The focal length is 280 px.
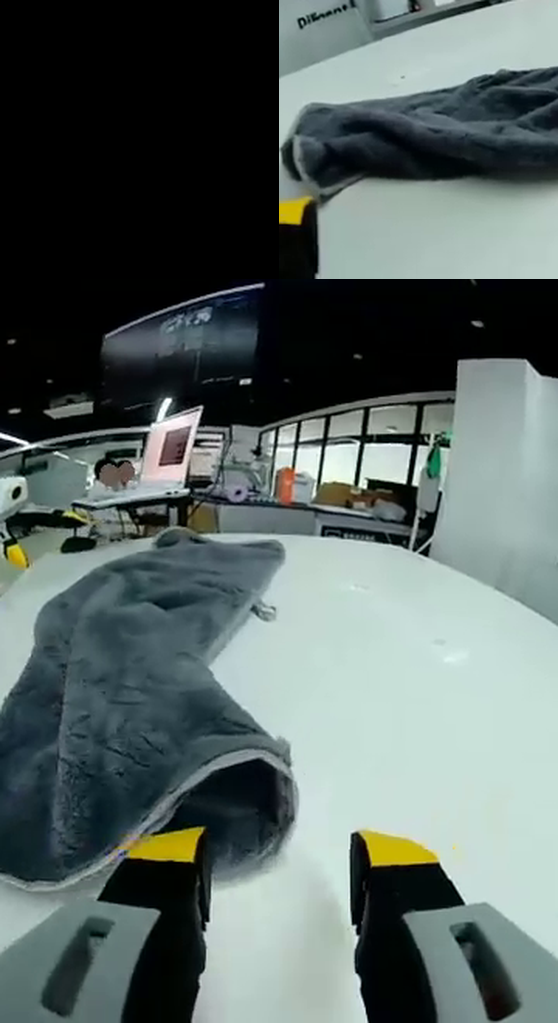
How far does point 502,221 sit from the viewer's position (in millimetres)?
203

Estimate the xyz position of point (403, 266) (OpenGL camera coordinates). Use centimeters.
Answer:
(-1.6, -9.8, -19.7)

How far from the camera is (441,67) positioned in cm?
55.3

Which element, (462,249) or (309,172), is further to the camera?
(309,172)

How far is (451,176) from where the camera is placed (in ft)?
0.88

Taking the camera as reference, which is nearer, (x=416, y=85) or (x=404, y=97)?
(x=404, y=97)

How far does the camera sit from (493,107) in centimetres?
33.3

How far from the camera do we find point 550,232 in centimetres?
17.6

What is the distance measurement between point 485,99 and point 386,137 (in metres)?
0.14

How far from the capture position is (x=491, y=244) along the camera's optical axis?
18.9 cm

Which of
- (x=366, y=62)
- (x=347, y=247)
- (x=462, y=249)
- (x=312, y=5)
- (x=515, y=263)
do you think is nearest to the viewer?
(x=515, y=263)

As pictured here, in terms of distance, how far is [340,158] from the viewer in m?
0.30

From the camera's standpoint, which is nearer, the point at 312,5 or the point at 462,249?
the point at 462,249

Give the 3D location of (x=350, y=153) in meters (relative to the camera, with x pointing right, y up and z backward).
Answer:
(-0.077, -0.017, -0.302)

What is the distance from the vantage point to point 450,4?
2222mm

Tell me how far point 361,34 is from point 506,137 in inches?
85.74

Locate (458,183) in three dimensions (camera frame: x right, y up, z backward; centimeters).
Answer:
(3.6, -4.2, -25.7)

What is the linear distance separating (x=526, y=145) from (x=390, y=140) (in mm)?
144

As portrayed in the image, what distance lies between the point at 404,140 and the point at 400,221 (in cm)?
8.7

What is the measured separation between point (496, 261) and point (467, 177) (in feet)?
0.32

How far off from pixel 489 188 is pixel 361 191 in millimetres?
134

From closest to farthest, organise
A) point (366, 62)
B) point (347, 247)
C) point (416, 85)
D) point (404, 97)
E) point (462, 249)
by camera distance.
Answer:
point (462, 249) < point (347, 247) < point (404, 97) < point (416, 85) < point (366, 62)

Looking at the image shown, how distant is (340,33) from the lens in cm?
229.8
